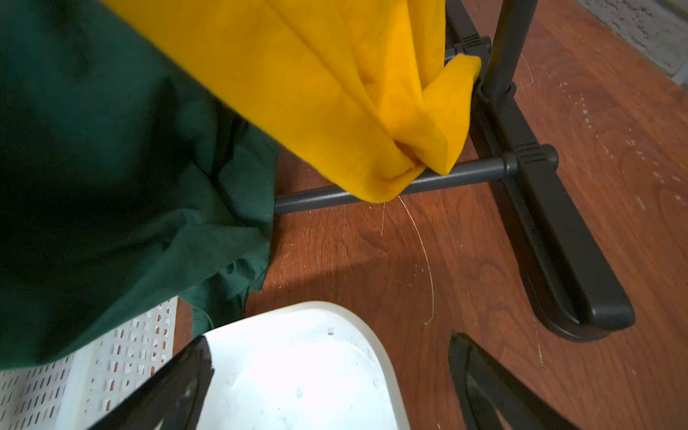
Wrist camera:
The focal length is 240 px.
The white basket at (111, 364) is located 18.1 centimetres from the end effector's fingertips.
